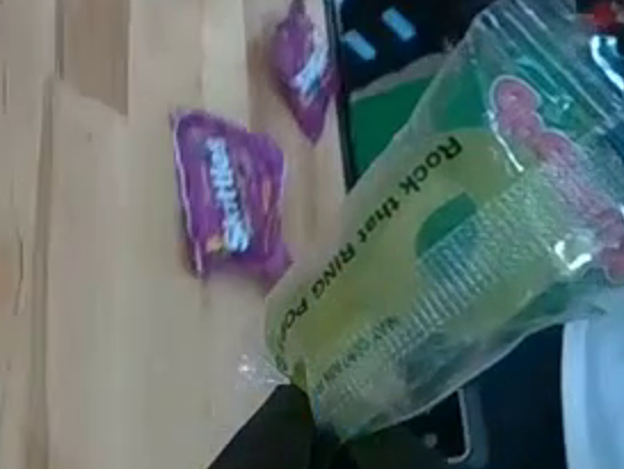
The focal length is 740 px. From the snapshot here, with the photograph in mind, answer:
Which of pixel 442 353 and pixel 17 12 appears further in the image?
pixel 17 12

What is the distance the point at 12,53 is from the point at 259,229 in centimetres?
14.1

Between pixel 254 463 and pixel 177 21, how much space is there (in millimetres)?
337

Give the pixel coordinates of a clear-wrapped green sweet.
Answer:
(476, 220)

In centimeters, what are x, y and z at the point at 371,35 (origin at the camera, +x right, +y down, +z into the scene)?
(5.5, -19.0, 73.9)

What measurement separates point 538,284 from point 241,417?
256 millimetres

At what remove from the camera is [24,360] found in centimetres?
24.0

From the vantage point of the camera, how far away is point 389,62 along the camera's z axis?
772 mm

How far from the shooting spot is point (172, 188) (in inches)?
13.19

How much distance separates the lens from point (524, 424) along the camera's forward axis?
1.285 feet

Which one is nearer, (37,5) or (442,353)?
(442,353)

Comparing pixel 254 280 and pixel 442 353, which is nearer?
pixel 442 353

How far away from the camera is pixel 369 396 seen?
3.65 inches

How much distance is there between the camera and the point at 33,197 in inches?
10.48

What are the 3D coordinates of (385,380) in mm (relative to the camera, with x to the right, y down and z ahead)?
(9, 18, 92)

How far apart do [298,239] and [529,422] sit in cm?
15.6

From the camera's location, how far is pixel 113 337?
0.28 m

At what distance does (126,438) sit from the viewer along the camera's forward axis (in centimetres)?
26.6
